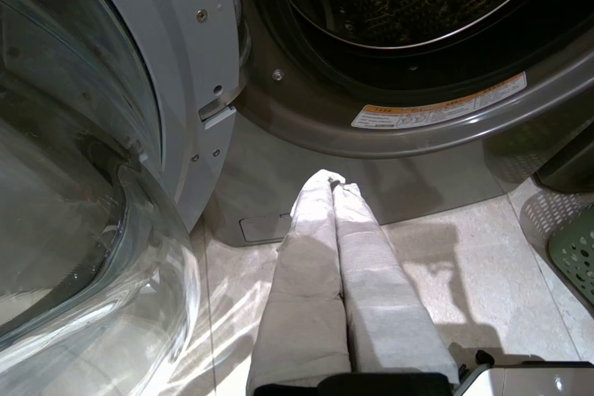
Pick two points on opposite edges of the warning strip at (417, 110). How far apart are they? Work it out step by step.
Physical span: about 24.4 cm
Opposite edges: (351, 124), (524, 88)
Apparent span = sqrt((524 - 351)^2 + (124 - 88)^2) = 177 px
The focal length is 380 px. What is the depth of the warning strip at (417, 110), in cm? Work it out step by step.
Depth = focal length * physical span / apparent span = 380 * 24.4 / 177 = 52.4 cm
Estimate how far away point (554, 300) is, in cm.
73.8
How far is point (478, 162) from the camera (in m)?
0.628
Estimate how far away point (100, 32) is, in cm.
20.7
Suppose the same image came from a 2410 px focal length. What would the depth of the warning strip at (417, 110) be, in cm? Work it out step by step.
Depth = focal length * physical span / apparent span = 2410 * 24.4 / 177 = 332.2 cm
